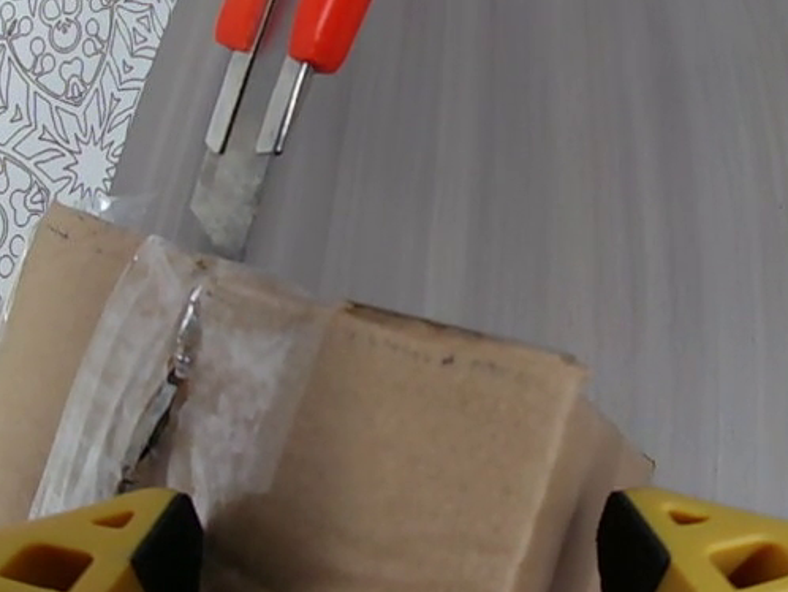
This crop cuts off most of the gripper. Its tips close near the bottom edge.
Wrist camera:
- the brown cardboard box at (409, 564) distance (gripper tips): 0.014 meters
